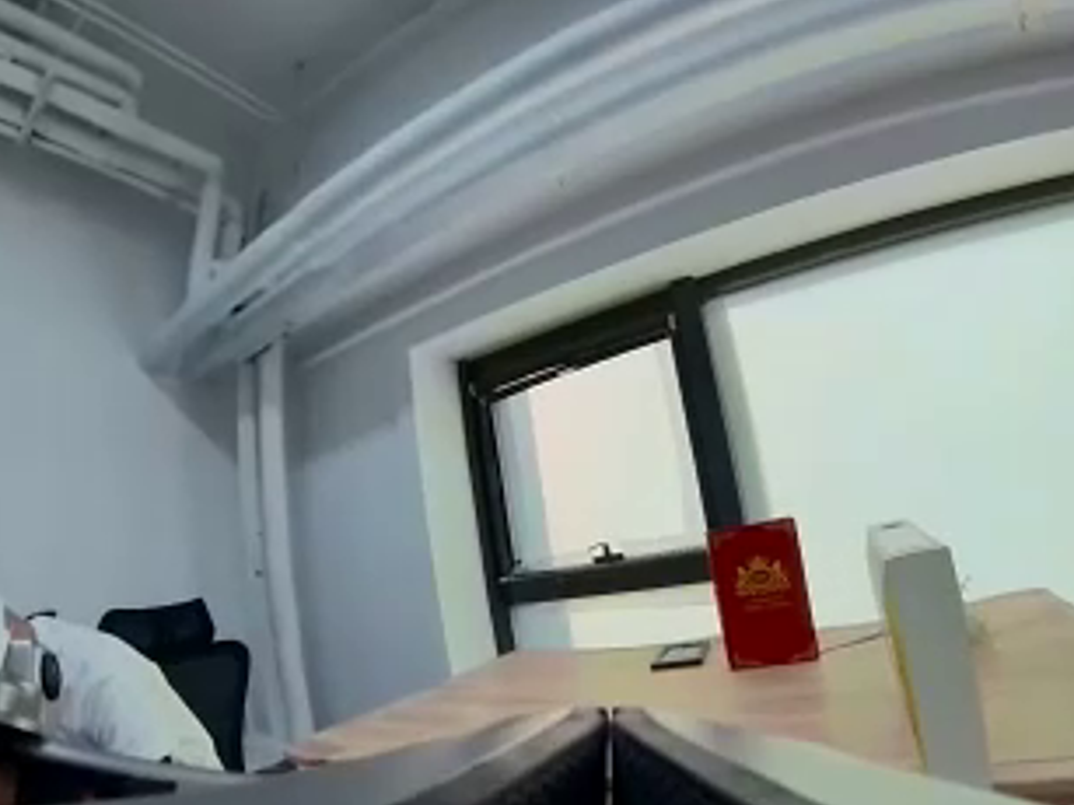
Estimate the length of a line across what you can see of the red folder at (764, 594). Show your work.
Physical size: about 16.6 cm
Edge pixels: (719, 601), (805, 588)
Apparent size = sqrt((805 - 719)^2 + (601 - 588)^2) = 87 px
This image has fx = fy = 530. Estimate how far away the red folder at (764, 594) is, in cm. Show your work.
Depth = focal length * physical size / apparent size = 530 * 16.6 / 87 = 101.1 cm
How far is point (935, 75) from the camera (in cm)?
114.6
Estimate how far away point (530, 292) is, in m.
1.619
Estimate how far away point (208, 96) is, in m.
1.911
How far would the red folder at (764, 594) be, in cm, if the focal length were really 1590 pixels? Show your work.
Depth = focal length * physical size / apparent size = 1590 * 16.6 / 87 = 303.4 cm
